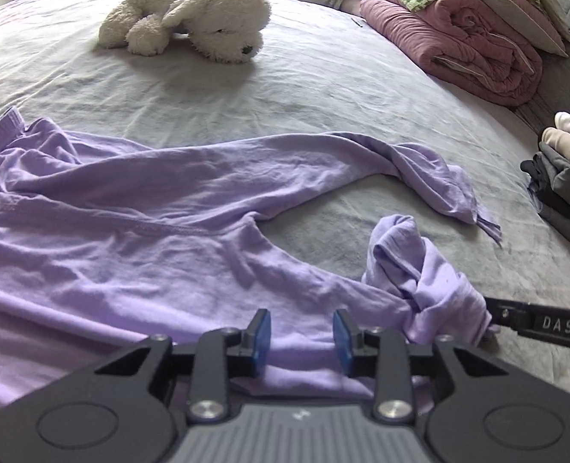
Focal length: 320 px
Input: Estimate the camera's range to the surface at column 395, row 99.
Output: About 49.7 cm.
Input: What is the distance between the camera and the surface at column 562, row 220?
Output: About 38.4 cm.
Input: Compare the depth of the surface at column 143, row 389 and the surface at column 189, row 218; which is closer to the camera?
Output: The surface at column 143, row 389.
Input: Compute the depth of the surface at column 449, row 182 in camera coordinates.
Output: About 32.2 cm.
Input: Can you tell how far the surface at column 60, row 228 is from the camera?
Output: About 16.9 cm.
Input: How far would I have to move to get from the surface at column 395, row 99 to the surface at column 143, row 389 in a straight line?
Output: About 55.5 cm.
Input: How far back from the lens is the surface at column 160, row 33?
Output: About 36.4 cm.
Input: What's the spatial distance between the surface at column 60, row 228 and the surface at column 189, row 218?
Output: About 8.9 cm.
